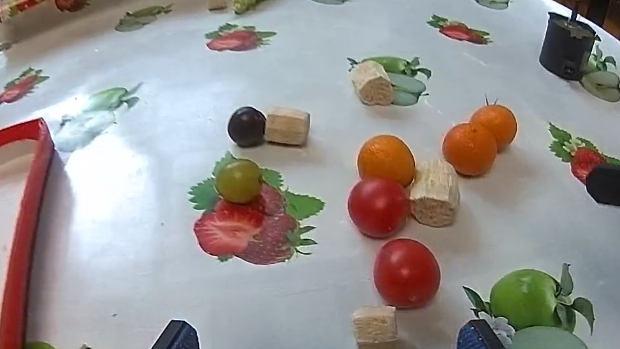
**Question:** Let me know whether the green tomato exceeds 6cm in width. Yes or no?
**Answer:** No.

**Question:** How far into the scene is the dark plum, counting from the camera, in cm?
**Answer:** 25.5

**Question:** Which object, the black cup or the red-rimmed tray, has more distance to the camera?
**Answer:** black cup

